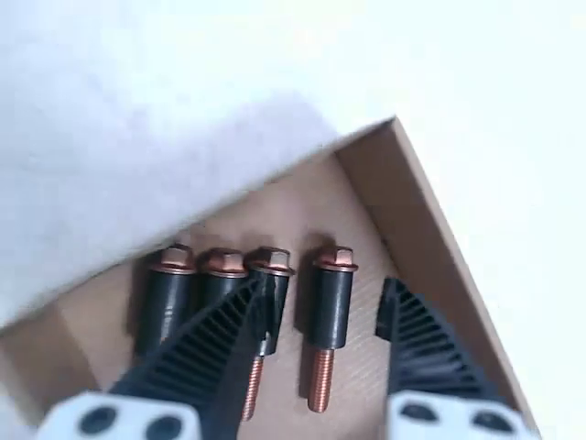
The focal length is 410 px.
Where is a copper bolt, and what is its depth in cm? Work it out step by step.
Position in the image: (318, 401)
Edge pixels: (316, 412), (326, 350)
Size in the image = √((326 - 316)² + (412 - 350)²) = 63 px
Real size ≈ 2.9 cm
Distance from the camera = focal length × real size / size in the image = 410 × 2.9 / 63 = 18.9 cm
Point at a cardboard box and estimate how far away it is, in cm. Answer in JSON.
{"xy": [361, 196], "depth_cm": 19.5}
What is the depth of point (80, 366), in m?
0.162
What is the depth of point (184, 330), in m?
0.102
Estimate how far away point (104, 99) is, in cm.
16.2
